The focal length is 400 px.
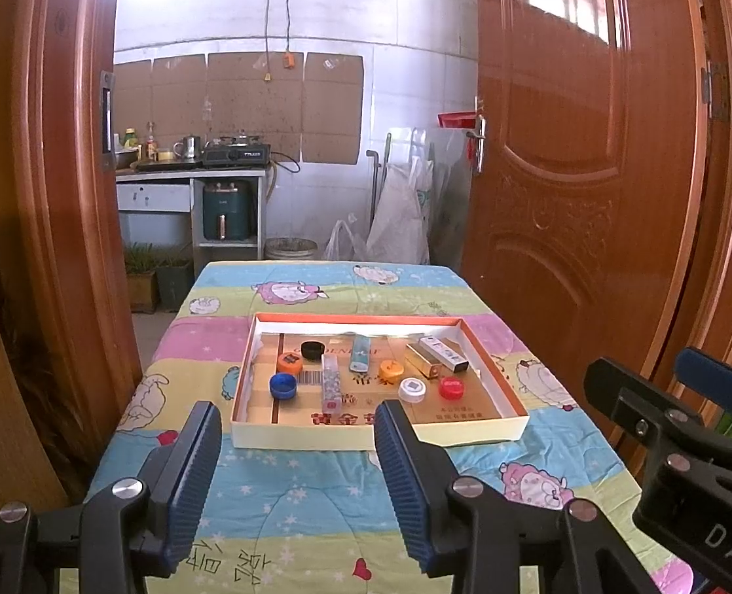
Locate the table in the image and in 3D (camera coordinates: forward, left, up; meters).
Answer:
(305, 569), at (0.240, 0.036, -0.197)

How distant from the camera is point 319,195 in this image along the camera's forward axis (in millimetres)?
2267

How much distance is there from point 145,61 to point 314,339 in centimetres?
224.5

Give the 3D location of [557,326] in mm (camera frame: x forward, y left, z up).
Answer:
(866, -452, -66)

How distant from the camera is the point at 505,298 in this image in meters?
1.107

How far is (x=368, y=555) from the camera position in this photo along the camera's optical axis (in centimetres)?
25.9

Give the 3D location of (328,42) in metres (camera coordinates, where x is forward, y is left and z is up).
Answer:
(1.969, 0.159, 1.463)

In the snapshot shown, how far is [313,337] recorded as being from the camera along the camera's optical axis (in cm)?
54.8

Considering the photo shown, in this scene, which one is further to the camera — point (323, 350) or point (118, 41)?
point (118, 41)

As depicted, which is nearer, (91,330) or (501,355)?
(91,330)

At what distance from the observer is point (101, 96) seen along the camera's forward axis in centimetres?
28.2

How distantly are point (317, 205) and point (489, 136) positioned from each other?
1334mm

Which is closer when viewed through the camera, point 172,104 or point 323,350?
point 323,350

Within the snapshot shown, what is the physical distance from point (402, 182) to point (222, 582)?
1703 mm

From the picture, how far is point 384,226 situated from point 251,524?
5.246 feet

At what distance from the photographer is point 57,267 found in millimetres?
254

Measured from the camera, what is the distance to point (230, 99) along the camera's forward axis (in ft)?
6.530

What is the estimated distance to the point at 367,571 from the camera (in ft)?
0.802
